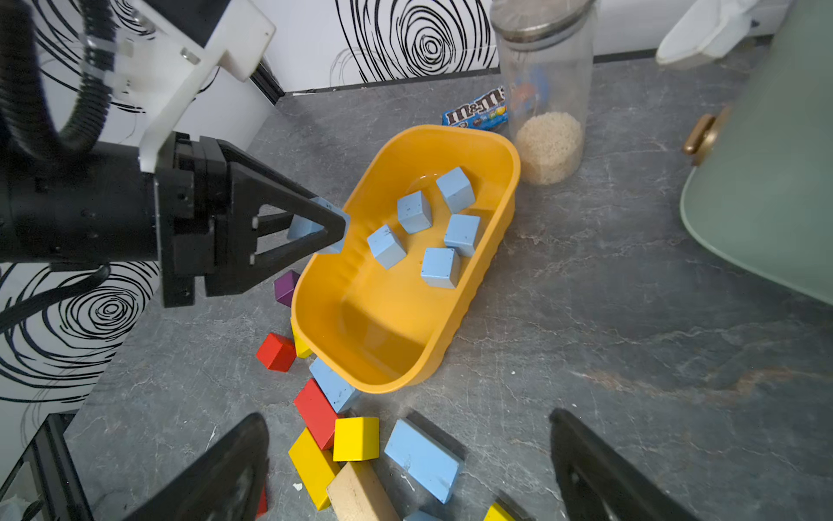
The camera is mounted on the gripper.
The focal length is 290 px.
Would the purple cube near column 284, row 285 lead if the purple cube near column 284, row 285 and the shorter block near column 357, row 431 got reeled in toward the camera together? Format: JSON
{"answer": "no"}
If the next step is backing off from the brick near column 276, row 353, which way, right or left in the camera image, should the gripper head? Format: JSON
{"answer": "right"}
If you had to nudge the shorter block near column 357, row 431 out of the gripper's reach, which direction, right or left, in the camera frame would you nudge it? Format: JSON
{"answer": "left"}
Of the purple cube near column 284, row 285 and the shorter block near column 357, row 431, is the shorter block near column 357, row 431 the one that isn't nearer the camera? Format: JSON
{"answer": "no"}
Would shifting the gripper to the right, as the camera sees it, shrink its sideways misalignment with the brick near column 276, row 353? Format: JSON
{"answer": "no"}
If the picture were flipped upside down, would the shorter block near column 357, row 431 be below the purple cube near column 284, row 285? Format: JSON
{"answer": "no"}
